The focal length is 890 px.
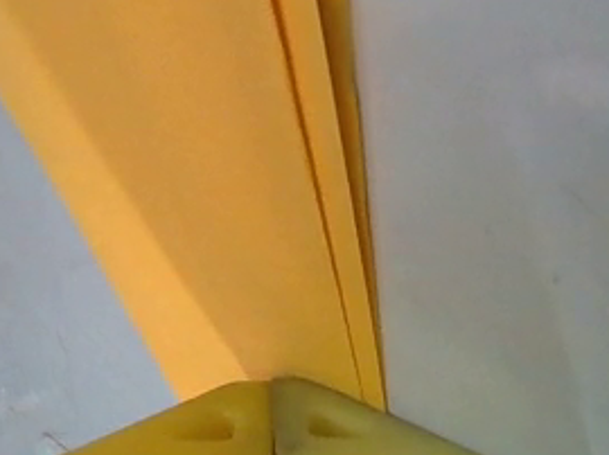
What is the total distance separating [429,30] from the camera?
6.1cm

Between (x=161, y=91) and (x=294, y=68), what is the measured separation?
22 millimetres

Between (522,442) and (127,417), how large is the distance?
0.082m

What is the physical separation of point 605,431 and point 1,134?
0.325 feet

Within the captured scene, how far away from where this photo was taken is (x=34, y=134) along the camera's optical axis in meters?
0.121

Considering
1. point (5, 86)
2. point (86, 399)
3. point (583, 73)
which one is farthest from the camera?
point (86, 399)

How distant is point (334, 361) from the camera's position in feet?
0.285

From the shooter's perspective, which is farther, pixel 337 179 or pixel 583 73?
pixel 337 179

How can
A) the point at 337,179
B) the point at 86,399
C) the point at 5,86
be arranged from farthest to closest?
1. the point at 86,399
2. the point at 5,86
3. the point at 337,179

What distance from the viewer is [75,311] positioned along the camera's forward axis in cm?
13.9

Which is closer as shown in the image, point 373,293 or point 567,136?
point 567,136

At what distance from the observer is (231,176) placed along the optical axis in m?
0.086

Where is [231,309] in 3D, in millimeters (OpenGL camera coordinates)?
(-8, -9, -98)

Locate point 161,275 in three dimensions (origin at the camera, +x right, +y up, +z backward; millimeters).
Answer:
(-17, -6, -108)

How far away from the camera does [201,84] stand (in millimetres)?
82

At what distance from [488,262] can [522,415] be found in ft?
0.042

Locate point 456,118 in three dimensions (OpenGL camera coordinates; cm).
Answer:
(1.1, 0.8, -6.3)

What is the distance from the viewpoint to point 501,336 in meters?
0.069

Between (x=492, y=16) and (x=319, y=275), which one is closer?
(x=492, y=16)

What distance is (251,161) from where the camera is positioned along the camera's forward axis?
0.081 metres

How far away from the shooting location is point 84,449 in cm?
7.7
